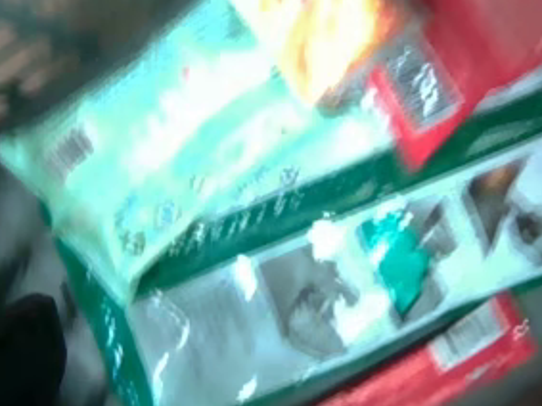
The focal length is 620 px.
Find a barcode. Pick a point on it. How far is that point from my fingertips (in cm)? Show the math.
Where the fingertips would meet: pixel (340, 331), depth ≈ 9.5 cm
Barcode: pixel (472, 334), depth ≈ 27.8 cm
Ahead = object depth - fingertip depth = 27.8 - 9.5 = 18.3 cm
Right of the fingertips ≈ 5.7 cm
Down from the fingertips ≈ 6.6 cm
Straight-line distance = √(ahead² + right² + down²) = √(18.3² + 5.7² + 6.6²) = 20.3 cm
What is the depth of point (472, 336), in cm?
27.8
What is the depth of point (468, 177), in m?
0.272
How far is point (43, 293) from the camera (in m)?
0.279
